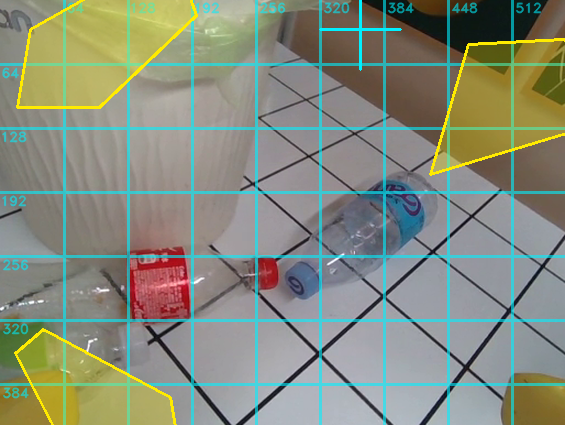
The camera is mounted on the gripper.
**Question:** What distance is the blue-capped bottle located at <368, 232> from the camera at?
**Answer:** 417 mm

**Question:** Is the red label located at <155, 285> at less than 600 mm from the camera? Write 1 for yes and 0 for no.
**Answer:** 1

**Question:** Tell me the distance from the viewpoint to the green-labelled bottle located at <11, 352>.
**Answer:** 275 mm

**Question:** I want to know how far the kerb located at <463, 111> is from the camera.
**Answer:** 675 mm

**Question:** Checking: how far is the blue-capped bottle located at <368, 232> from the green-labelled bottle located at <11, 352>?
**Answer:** 303 mm

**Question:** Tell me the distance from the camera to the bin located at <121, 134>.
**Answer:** 286 mm

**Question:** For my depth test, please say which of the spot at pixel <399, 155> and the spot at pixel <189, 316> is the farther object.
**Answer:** the spot at pixel <399, 155>

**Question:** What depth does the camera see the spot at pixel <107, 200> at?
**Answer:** 332 mm

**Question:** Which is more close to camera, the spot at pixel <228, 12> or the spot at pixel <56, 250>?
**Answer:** the spot at pixel <228, 12>

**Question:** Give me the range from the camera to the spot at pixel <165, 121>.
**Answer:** 288 mm

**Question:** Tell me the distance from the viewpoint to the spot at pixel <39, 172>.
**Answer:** 323 mm

